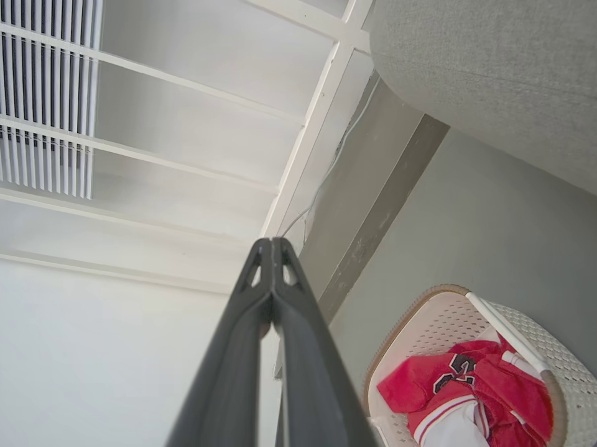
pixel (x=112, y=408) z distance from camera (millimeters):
798
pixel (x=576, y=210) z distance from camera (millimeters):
427
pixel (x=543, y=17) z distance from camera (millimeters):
170
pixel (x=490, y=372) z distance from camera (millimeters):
424
